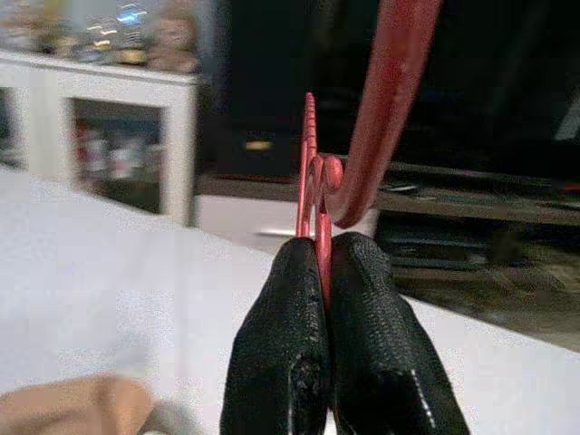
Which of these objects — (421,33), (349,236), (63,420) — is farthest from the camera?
(63,420)

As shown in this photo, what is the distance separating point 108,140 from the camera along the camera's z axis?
0.979 meters

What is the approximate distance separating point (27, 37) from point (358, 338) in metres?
1.425

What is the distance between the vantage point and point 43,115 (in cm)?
90.5

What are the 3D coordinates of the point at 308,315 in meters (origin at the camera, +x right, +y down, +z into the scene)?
(0.003, 0.018, 0.065)

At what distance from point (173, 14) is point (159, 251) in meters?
0.974

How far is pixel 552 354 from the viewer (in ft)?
1.206

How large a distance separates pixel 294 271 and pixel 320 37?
98.7 centimetres

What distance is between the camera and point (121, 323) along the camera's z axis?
0.318m

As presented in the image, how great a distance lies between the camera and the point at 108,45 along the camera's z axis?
113.0 cm

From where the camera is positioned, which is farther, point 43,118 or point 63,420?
point 43,118

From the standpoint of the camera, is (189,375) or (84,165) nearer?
(189,375)

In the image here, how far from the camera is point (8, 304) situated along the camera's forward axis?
0.324m

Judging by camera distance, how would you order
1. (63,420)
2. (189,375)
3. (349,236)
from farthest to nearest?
(189,375) > (63,420) > (349,236)

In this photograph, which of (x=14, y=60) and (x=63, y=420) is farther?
(x=14, y=60)

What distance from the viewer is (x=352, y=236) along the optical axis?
8.7 centimetres

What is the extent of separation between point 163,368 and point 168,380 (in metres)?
0.013

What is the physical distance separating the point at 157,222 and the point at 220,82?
22.28 inches

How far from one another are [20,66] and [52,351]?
2.888 ft

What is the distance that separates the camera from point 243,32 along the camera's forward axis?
3.000 ft

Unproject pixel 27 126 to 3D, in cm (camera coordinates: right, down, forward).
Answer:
(-66.8, -22.6, 91.0)

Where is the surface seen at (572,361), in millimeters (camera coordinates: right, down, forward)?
(284, 147, 362)

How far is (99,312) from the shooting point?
330 mm
